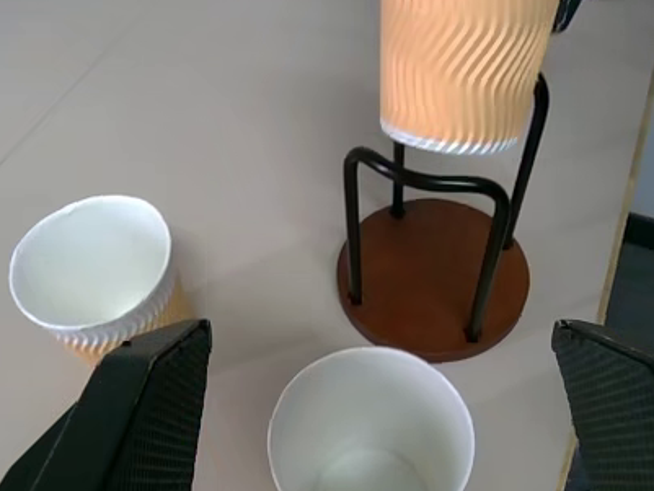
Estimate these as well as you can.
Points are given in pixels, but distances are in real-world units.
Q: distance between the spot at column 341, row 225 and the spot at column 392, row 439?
Around 14.2 centimeters.

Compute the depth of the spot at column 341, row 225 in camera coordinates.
Around 39.5 centimeters.

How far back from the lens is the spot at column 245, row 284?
Around 37.3 centimeters.

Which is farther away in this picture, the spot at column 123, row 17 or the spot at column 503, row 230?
The spot at column 123, row 17.

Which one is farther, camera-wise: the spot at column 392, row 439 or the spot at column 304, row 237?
The spot at column 304, row 237.

